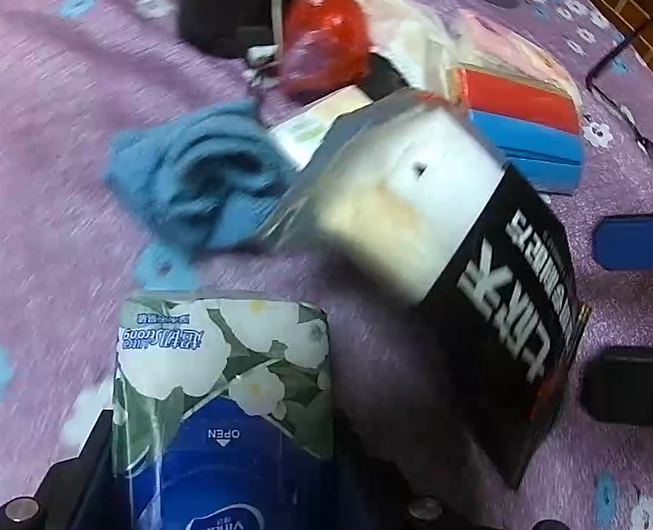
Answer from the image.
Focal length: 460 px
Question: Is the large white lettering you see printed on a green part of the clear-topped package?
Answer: No, the large white lettering is on a black part of the package.

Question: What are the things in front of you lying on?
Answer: A purple fabric with a flower pattern

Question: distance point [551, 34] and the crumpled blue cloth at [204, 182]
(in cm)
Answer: Approximately 35.4 centimetres.

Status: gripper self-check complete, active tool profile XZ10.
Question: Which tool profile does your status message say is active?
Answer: XZ10

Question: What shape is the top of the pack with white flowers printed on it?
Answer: It looks roughly rectangular with slightly rounded corners.

